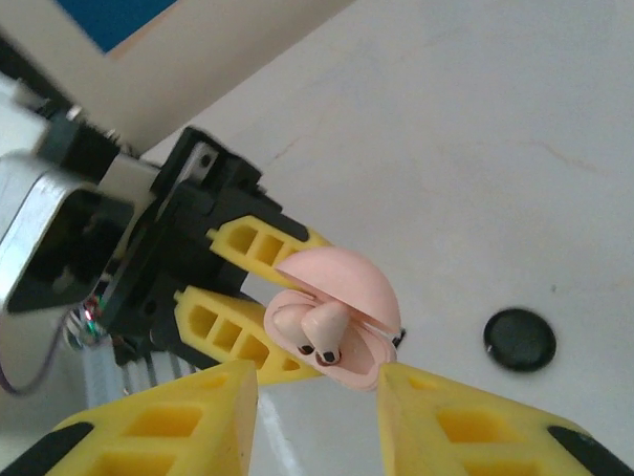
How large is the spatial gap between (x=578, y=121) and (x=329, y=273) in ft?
1.26

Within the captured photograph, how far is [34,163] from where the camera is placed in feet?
0.36

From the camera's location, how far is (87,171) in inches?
4.97

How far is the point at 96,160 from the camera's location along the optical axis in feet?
0.42

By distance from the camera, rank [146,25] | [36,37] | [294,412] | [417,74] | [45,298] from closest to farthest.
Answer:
1. [45,298]
2. [294,412]
3. [417,74]
4. [36,37]
5. [146,25]

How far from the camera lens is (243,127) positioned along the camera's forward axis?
0.59 m

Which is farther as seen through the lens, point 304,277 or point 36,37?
point 36,37

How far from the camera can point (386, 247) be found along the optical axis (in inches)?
15.99

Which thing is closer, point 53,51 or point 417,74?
point 417,74

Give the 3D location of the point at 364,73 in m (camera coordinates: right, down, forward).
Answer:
(0.063, -0.220, 0.548)

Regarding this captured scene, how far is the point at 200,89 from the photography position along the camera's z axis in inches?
27.66

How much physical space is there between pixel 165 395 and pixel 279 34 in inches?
28.94

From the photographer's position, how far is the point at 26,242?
10.3 centimetres

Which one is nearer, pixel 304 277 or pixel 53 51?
pixel 304 277

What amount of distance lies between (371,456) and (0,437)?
0.45 metres

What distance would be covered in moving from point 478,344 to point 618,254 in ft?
0.43

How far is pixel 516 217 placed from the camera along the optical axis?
14.60 inches

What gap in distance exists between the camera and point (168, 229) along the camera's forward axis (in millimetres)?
166

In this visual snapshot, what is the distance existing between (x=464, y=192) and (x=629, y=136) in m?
0.15

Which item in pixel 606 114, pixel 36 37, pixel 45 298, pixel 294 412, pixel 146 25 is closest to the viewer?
pixel 45 298

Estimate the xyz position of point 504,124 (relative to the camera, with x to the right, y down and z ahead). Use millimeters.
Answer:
(194, -118, 424)

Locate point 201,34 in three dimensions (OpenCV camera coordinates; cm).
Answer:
(-18.3, -32.4, 64.3)

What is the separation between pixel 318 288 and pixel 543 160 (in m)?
0.35
